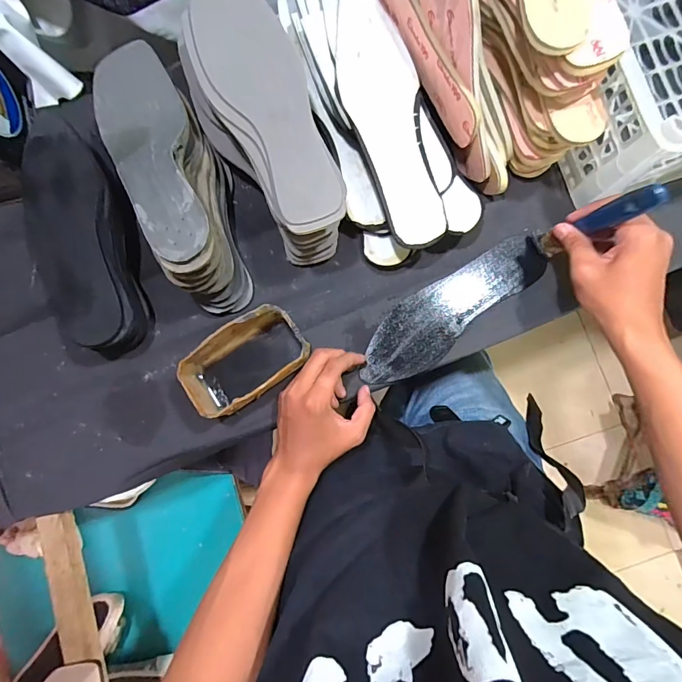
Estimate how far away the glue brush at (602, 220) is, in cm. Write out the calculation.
Opposite edges: (538, 249), (667, 189)
Physical span across the line of sight ≈ 13.5 cm
Apparent span = √((667 − 538)² + (249 − 189)²) = 142 px
Focal length ≈ 430 px
Distance = focal length × physical span ÷ apparent span = 430 × 13.5 ÷ 142 = 40.9 cm
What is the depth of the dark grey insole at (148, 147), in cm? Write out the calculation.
Opposite edges: (110, 52), (199, 253)
Physical span across the line of sight ≈ 20.9 cm
Apparent span = √((199 − 110)² + (253 − 52)²) = 220 px
Distance = focal length × physical span ÷ apparent span = 430 × 20.9 ÷ 220 = 40.9 cm
